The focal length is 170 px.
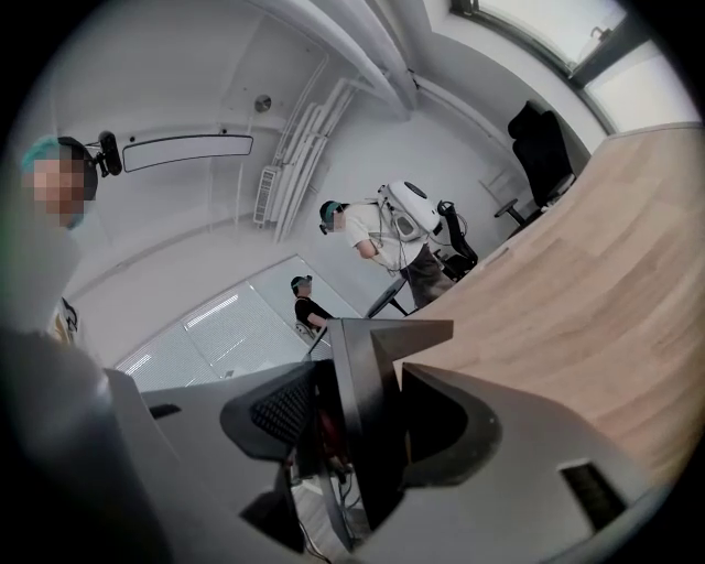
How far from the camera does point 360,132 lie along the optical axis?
1.767m

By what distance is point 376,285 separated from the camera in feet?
8.601

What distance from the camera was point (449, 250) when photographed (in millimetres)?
1904

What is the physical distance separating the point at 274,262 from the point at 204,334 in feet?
4.804

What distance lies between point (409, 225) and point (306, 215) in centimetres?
225.6

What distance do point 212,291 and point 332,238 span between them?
6.310 ft

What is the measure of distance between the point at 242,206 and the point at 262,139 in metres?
1.084

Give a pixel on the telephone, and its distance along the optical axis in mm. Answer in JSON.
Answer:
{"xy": [369, 419], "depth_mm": 72}

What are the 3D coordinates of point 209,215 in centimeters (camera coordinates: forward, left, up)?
(190.9, 214.8, 97.9)

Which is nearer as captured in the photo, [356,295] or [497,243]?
[497,243]

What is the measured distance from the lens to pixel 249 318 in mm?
1918

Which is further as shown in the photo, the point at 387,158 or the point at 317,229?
the point at 317,229

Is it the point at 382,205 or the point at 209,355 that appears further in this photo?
the point at 209,355

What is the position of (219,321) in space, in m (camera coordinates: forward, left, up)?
(1.701, 1.672, -0.489)

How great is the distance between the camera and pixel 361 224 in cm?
102.4

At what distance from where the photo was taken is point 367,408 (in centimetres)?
7.3

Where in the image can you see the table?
[572,288]

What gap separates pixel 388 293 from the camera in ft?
6.053

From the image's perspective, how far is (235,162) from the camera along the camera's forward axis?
1626 millimetres
